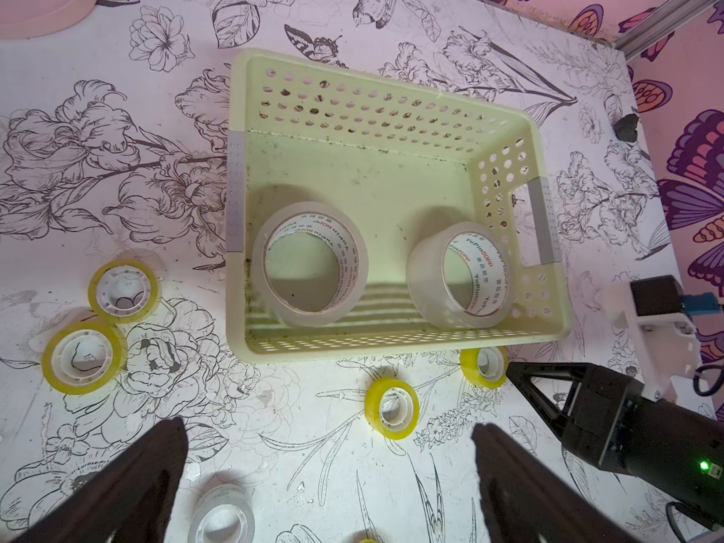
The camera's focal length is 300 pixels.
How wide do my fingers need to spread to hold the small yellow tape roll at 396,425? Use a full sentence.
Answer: The small yellow tape roll at 396,425 has a width of 5.2 cm.
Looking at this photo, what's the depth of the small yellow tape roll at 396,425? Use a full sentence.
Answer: The camera sees the small yellow tape roll at 396,425 at a depth of 28.0 cm.
